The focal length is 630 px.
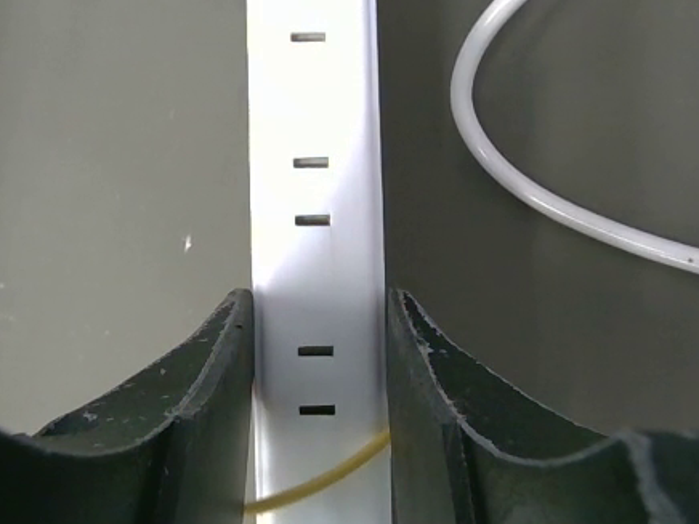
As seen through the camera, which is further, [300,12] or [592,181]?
[592,181]

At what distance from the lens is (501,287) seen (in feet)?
0.635

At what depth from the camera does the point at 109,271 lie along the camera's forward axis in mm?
300

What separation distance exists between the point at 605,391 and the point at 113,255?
0.224 m

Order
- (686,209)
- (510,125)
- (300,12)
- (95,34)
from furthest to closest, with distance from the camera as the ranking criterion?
(95,34)
(510,125)
(686,209)
(300,12)

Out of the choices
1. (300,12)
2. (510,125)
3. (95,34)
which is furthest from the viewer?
(95,34)

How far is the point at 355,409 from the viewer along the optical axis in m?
0.145

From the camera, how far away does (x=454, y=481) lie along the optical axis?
6.6 cm

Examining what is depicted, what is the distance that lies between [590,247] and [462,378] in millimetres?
102

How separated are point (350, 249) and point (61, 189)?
23.7 centimetres

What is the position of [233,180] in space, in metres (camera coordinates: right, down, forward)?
(-0.048, -0.034, 0.256)

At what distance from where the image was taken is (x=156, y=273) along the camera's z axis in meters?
0.282

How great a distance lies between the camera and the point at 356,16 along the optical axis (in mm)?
143

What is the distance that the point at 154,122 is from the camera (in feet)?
0.926

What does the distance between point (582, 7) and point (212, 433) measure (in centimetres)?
15.9

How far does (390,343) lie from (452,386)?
39 millimetres

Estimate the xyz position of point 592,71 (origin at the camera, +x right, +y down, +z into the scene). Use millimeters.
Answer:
(70, -55, 178)

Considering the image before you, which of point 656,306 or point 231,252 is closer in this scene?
point 656,306

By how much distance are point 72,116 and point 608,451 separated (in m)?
0.333

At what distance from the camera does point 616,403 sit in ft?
0.578

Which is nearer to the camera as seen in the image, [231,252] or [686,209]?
[686,209]

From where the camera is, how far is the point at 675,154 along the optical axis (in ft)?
0.547

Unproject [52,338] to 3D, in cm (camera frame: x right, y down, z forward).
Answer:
(-15.5, 4.0, 32.7)
